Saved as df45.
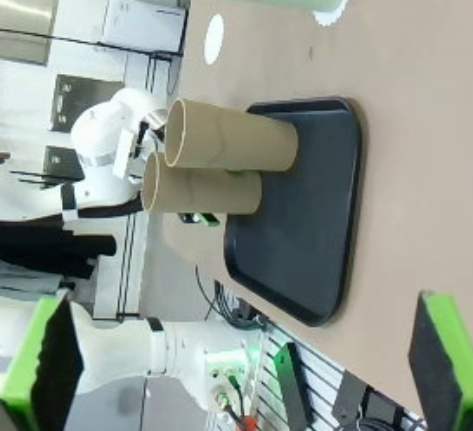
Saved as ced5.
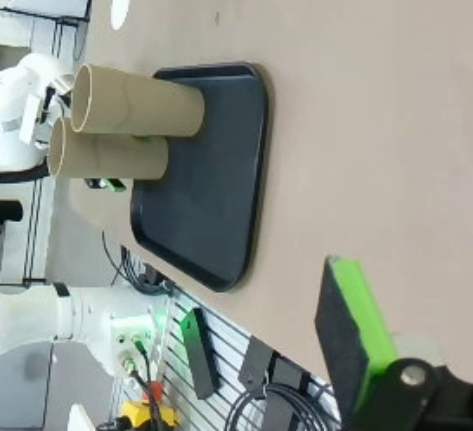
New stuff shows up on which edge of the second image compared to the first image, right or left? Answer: Right.
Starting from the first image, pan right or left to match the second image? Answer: Right.
